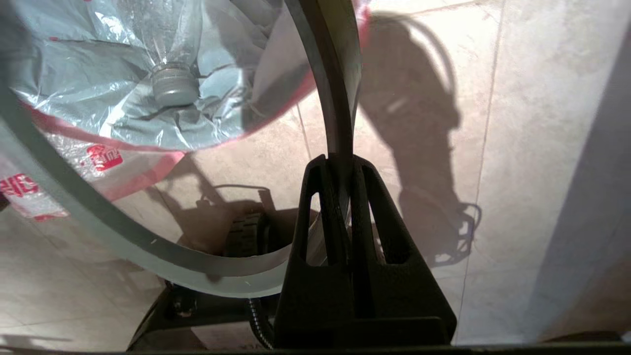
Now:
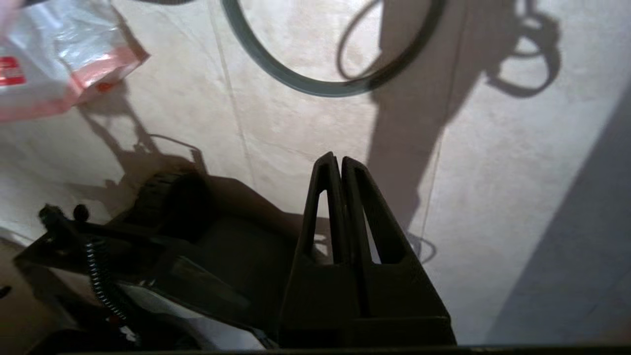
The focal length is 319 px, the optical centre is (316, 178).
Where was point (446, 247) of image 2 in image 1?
[495, 216]
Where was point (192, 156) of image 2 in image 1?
[260, 196]
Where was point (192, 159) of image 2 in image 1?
[259, 200]
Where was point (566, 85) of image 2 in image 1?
[576, 64]
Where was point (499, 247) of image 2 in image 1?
[538, 203]
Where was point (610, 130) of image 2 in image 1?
[610, 90]
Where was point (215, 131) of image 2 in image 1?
[285, 167]
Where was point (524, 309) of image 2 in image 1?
[562, 251]
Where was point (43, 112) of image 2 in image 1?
[140, 185]
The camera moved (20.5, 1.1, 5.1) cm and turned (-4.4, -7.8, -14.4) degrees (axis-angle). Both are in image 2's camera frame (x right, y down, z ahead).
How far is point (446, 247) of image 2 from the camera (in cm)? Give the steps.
Same point in image 1: (495, 216)
Lens distortion: small
Corrected for the turn = (495, 216) rotated by (4.4, 7.8, 14.4) degrees = (540, 246)
Parallax in x = 540 - 446 = 94 px
Pixels from centre = 540 - 316 = 224 px
Depth = (focal length * move right - pixels from centre * move ahead) / parallax = (319 * 20.5 - 224 * 5.1) / 94 = (6539.5 - 1142.4) / 94 = 5397.1 / 94 = 57.4 cm
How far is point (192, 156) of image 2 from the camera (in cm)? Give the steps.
Same point in image 1: (260, 196)
Lens distortion: small
Corrected for the turn = (260, 196) rotated by (4.4, 7.8, 14.4) degrees = (304, 163)
Parallax in x = 304 - 192 = 112 px
Pixels from centre = 304 - 316 = -12 px
Depth = (focal length * move right - pixels from centre * move ahead) / parallax = (319 * 20.5 - (-12) * 5.1) / 112 = (6539.5 - (-61.2)) / 112 = 6600.7 / 112 = 58.9 cm
